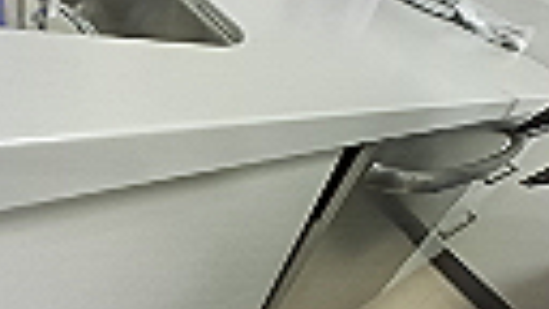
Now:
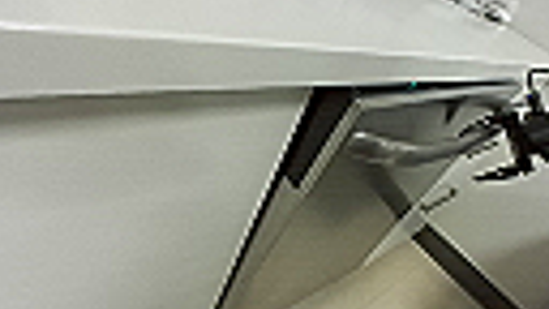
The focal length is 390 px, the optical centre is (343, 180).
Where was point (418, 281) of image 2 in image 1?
[436, 306]
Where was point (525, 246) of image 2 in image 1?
[546, 272]
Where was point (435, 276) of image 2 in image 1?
[453, 302]
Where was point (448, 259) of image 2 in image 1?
[467, 284]
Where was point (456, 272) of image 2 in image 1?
[476, 297]
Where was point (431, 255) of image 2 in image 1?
[450, 280]
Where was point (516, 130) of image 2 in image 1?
moved
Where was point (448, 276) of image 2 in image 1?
[467, 302]
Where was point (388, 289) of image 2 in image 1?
out of view
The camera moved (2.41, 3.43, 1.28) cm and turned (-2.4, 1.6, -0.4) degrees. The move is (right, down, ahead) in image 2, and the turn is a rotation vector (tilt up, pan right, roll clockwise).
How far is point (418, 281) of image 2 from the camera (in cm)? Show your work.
Match in image 1: (436, 306)
Lens distortion: small
Without the rotation = (436, 306) rotated by (2.4, -1.6, 0.4) degrees = (423, 288)
Parallax in y = 288 − 281 = 7 px, too small to triangulate
Depth ≈ 151.4 cm
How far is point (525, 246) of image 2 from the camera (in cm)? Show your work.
Match in image 1: (546, 272)
Lens distortion: small
Without the rotation = (546, 272) rotated by (2.4, -1.6, 0.4) degrees = (530, 255)
Parallax in y = 255 − 246 = 9 px, too small to triangulate
Depth ≈ 139.6 cm
